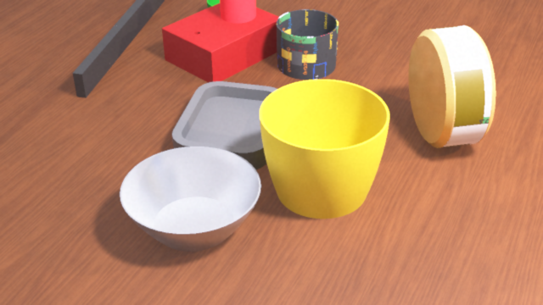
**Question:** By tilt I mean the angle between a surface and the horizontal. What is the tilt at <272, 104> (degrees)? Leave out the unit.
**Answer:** 87

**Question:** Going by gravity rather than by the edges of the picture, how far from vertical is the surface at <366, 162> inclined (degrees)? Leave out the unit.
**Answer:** 6

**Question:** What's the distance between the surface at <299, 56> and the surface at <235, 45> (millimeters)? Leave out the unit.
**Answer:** 54

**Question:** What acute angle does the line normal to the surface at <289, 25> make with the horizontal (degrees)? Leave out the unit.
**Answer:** 0

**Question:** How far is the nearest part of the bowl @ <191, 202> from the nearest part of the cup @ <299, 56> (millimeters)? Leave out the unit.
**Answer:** 153

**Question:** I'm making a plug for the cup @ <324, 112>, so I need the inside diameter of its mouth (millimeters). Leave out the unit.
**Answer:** 80

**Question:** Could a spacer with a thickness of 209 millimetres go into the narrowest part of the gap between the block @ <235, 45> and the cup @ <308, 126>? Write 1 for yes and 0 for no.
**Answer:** 0

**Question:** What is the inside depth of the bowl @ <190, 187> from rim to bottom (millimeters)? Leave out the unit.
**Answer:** 29

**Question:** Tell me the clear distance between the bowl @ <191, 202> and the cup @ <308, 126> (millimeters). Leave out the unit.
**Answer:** 10

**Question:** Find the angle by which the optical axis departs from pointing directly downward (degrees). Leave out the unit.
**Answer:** 54

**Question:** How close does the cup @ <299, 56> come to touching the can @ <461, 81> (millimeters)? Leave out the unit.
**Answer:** 78

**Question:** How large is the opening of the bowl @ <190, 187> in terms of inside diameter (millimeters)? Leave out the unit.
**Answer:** 86

